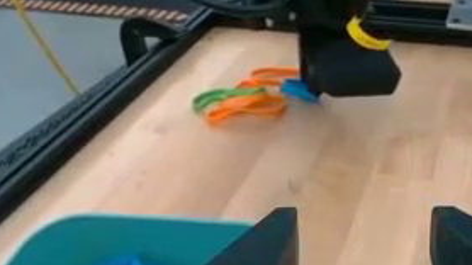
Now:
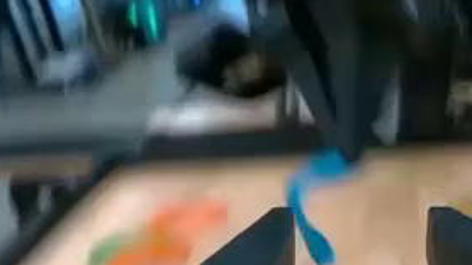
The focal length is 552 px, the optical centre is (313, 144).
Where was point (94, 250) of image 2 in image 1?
[196, 97]
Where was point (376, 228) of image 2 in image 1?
[459, 117]
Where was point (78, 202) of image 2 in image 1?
[180, 58]
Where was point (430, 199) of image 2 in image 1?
out of view
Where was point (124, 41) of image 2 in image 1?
out of view
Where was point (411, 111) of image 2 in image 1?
out of view
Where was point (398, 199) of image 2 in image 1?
out of view
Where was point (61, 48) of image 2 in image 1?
out of view
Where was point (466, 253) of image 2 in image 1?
on the gripper
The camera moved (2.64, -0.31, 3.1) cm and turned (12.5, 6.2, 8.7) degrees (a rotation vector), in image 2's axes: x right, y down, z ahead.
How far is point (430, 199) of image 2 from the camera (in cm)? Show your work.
Match in image 1: out of view, so can't triangulate
Depth ~ 48.8 cm
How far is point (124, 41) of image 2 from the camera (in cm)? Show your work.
Match in image 1: out of view, so can't triangulate
Depth ~ 429.7 cm
